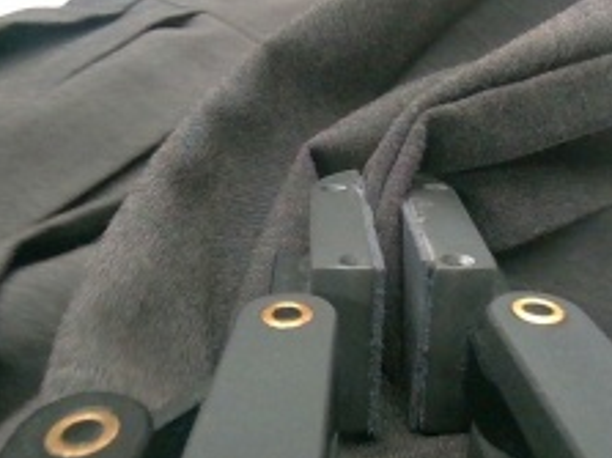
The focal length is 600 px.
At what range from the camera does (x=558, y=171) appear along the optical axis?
13.6cm

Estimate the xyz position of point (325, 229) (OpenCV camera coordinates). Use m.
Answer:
(0.003, 0.000, 0.096)

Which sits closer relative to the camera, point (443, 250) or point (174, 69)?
point (443, 250)

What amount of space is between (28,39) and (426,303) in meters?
0.278

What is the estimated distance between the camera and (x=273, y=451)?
5.4cm

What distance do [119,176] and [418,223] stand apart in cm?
16.4

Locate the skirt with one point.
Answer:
(168,138)

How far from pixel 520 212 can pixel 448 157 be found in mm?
23

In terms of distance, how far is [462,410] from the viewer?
0.088m

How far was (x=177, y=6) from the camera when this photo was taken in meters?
0.308

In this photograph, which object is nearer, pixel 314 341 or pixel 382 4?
pixel 314 341

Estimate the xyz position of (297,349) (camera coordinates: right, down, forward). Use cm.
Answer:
(-0.1, 1.4, 6.9)

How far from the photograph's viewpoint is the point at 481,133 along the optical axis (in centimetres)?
11.6

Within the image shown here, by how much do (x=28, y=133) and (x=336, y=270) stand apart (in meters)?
0.190

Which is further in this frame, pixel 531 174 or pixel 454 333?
pixel 531 174

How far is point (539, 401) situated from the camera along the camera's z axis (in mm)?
60

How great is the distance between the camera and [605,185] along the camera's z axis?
0.461ft

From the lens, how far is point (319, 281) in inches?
3.29
